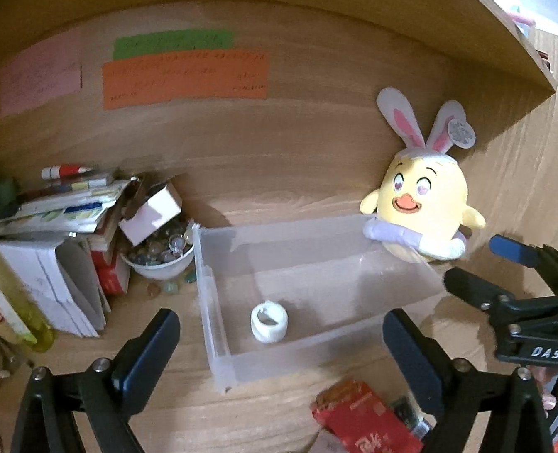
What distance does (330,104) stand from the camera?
32.8 cm

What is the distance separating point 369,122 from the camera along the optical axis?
0.359 m

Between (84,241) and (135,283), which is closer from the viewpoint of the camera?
(84,241)

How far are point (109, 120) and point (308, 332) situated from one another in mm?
352

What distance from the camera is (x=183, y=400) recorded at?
188 millimetres

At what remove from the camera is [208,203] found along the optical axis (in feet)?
1.175

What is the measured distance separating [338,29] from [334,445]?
18.12 inches

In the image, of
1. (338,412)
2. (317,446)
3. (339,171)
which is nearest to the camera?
(317,446)

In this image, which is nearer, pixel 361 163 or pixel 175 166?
pixel 175 166

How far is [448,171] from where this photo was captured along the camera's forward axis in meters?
0.304

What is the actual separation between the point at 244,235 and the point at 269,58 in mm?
225

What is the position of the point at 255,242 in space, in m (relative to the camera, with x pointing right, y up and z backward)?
(-0.029, -0.019, -0.312)

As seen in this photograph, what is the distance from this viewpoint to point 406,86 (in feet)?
1.090

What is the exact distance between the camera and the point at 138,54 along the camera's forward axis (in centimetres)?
21.3

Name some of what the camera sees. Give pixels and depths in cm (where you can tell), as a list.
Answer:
- wooden tabletop (182, 395): 19.2 cm
- white tape roll (268, 321): 25.4 cm
- clear plastic bin (216, 325)
- red packet (365, 428): 15.6 cm

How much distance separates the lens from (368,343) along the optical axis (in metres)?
0.242

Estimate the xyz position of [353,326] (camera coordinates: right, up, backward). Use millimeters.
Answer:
(62, -83, -195)

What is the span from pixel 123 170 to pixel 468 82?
0.547 m
